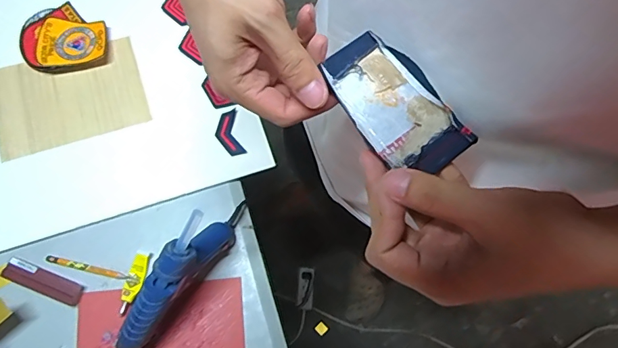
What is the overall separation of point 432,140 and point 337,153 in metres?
0.169

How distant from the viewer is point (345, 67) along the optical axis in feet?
0.956

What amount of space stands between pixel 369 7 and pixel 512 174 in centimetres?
15.3

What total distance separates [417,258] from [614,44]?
0.138 m

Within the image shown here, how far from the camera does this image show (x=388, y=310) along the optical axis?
124.6 centimetres

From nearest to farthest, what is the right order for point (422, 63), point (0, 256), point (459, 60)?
point (459, 60), point (422, 63), point (0, 256)

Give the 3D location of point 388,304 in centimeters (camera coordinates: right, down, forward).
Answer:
(21.7, 35.6, 124.9)

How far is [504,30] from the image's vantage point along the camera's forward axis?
0.235 m

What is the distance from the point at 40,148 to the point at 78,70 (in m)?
0.119

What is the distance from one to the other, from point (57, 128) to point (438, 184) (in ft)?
1.823

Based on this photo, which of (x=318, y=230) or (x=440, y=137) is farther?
(x=318, y=230)

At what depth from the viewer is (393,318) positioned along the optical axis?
124.8 cm

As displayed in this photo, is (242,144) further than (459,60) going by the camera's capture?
Yes

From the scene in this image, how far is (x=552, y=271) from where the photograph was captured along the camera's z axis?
23.5 cm

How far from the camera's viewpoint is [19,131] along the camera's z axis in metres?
0.603

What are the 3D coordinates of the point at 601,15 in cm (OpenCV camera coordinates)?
(12.1, -6.6, 19.0)

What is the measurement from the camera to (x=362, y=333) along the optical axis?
1.238m

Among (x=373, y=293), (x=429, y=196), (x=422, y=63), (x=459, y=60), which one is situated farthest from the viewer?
(x=373, y=293)

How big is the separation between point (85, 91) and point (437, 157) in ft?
1.776

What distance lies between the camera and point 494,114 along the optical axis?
0.270 m

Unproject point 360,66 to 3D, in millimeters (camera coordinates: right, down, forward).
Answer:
(33, -69, 294)

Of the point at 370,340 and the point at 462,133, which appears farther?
the point at 370,340

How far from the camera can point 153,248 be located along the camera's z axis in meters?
0.577
